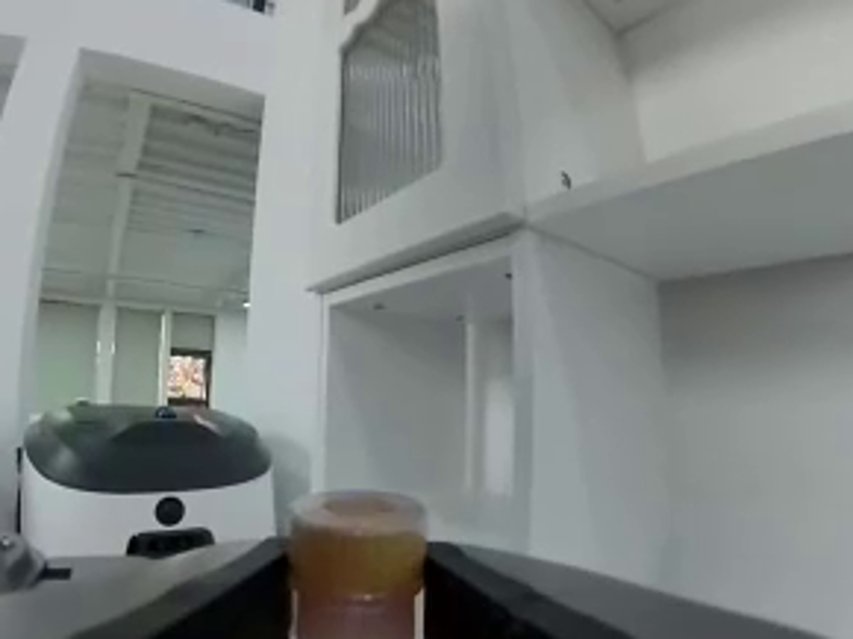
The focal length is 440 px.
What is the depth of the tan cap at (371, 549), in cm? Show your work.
Physical size ≈ 3.0 cm
Endpoints: (289, 549), (425, 549)
Size in pixels = 425 - 289 = 136 px
Depth = focal length × physical size / size in pixels = 440 × 3.0 / 136 = 9.7 cm
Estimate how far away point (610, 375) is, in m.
0.327
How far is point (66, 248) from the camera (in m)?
3.780
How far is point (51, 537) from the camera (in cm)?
64.9
